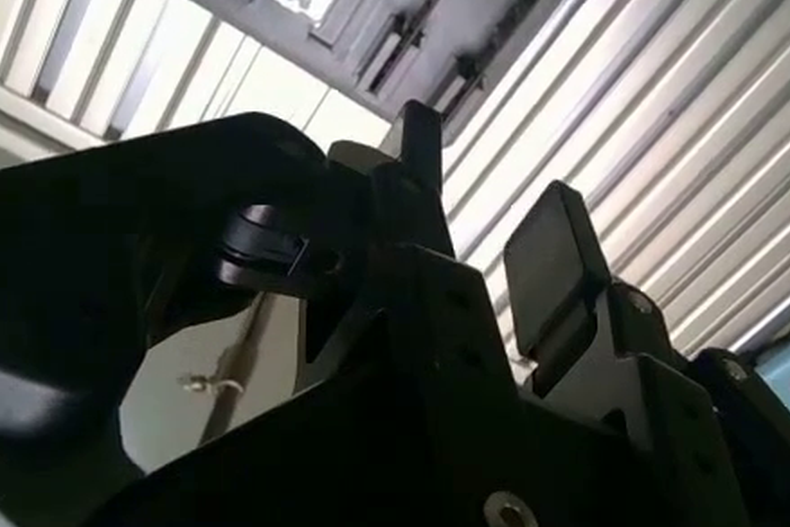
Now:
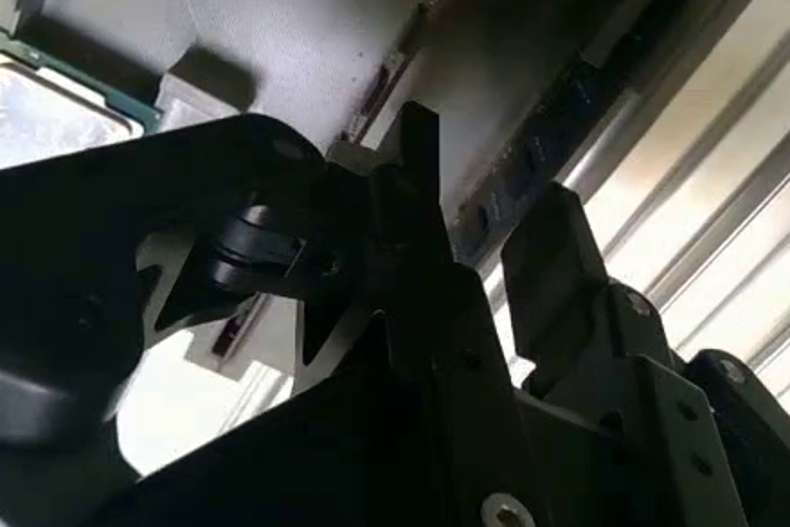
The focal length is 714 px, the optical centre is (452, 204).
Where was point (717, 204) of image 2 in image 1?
[632, 34]
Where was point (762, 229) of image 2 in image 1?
[657, 50]
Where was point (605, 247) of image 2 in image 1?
[573, 57]
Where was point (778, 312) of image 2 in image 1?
[667, 104]
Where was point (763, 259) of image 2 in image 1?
[658, 69]
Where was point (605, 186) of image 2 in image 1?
[573, 20]
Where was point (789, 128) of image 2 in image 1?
out of view
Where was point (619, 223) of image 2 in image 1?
[580, 43]
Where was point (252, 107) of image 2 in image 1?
out of view
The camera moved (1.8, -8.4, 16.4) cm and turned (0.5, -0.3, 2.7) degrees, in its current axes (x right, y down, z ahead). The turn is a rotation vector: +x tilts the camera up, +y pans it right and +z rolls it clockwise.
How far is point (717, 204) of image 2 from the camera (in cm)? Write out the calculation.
Same point in image 1: (632, 34)
Lens distortion: small
With the camera's turn undone = (632, 34) rotated by (-0.5, 0.3, -2.7) degrees = (628, 32)
Parallax in y = 32 - 204 = -172 px
Pixels from centre = 32 - 204 = -172 px
Depth = (focal length * move down - pixels from centre * move ahead) / parallax = (714 * (-8.4) - (-172) * 16.4) / (-172) = (-5997.6 - (-2820.8)) / (-172) = -3176.8 / (-172) = 18.5 cm
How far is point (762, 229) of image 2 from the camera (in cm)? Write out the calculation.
Same point in image 1: (657, 50)
Lens distortion: small
With the camera's turn undone = (657, 50) rotated by (-0.5, 0.3, -2.7) degrees = (653, 47)
Parallax in y = 47 - 229 = -182 px
Pixels from centre = 47 - 204 = -157 px
Depth = (focal length * move down - pixels from centre * move ahead) / parallax = (714 * (-8.4) - (-157) * 16.4) / (-182) = (-5997.6 - (-2574.8)) / (-182) = -3422.8 / (-182) = 18.8 cm
